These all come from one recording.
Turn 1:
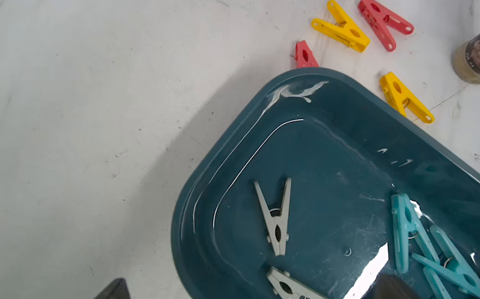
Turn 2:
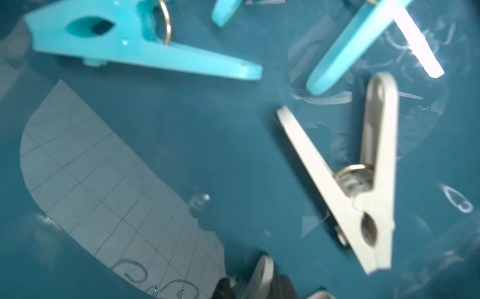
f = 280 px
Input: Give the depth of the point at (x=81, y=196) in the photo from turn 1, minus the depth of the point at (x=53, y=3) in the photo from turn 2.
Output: 162 millimetres
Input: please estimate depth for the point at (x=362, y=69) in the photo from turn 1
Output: around 252 millimetres
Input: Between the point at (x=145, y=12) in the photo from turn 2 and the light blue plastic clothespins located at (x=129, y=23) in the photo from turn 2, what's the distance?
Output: around 5 millimetres
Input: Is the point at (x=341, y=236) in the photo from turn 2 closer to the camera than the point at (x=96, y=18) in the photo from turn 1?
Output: yes
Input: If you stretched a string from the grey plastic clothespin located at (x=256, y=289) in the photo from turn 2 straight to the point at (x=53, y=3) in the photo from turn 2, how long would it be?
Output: around 102 millimetres
